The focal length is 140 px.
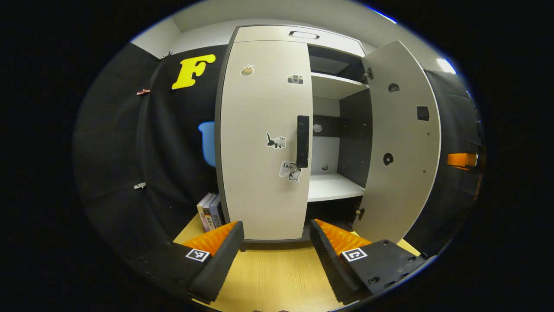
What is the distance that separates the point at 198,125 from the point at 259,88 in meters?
0.538

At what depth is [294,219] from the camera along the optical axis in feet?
1.322

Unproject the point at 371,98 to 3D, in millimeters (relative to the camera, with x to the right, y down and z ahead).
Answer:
(321, -230, 345)

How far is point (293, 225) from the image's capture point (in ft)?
1.335

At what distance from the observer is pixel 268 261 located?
0.422 meters

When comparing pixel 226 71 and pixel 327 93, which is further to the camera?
pixel 327 93

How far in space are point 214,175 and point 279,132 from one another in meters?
0.577

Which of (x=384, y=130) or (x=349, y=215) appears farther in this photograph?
(x=349, y=215)

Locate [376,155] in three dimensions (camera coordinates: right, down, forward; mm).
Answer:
(321, -10, 358)

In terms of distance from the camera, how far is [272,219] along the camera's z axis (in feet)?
1.319

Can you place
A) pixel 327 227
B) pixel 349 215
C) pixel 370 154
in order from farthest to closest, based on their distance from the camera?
pixel 349 215 → pixel 370 154 → pixel 327 227

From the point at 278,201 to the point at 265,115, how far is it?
27.1 centimetres

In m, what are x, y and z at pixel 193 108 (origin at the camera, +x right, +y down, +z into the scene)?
(-0.479, -0.324, 0.656)

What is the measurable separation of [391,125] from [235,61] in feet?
1.606

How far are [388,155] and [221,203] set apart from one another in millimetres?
519

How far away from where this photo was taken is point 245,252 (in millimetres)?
476

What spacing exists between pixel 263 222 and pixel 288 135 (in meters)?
0.316

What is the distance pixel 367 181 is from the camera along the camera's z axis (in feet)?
1.331

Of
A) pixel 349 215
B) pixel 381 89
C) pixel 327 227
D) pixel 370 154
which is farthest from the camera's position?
pixel 349 215

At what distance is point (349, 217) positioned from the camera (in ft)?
1.633

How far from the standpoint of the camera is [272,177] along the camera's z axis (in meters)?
0.368

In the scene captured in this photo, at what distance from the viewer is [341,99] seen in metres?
0.570

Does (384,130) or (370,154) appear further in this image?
(370,154)
